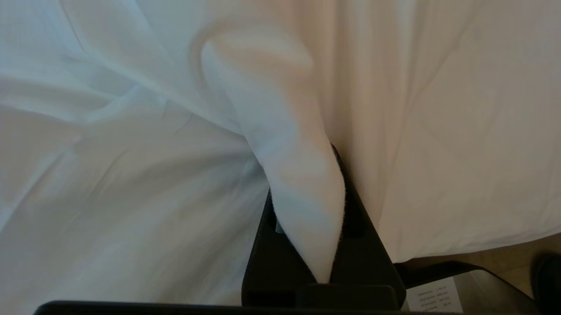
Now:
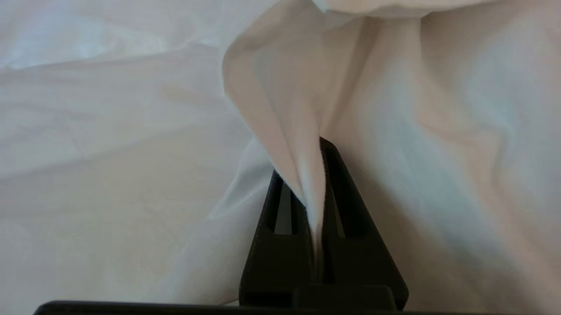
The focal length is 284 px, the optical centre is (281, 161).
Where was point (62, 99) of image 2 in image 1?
out of view
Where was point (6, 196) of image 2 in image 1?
out of view
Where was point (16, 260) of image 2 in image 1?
out of view
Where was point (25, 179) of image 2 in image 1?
out of view
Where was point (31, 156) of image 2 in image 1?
out of view
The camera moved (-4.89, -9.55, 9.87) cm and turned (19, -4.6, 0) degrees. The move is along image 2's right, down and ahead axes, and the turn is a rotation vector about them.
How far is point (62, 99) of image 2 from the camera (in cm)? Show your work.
In image 1: out of view, so can't triangulate
Depth ≈ 15.9 cm
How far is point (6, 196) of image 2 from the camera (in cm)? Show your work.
In image 1: out of view, so can't triangulate
Depth ≈ 13.1 cm
